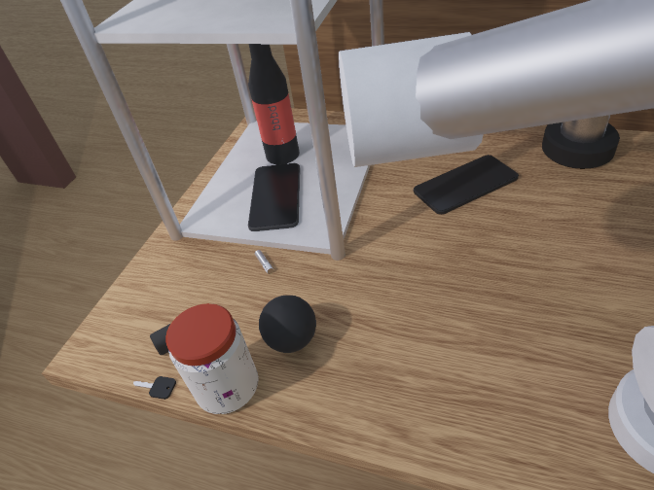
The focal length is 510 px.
When pixel (600,9) and the ball at (287,324) are compared by distance to the camera, the closer is pixel (600,9).
The estimated distance from the bottle at (272,106) to the key at (159,387) is 44.7 cm.
Comparing the phone at (464,184) and the key at (159,387), the smaller distance from the camera belongs to the key.
In camera coordinates, the bottle at (272,106) has a depth of 79.4 cm.
Comparing pixel (213,133) and pixel (385,211), the more distant object is pixel (213,133).
The phone at (464,184) and the ball at (287,324) sit about 38.3 cm from each other.
Measured from the camera, the closer of pixel (361,384) and pixel (563,467) is pixel (563,467).
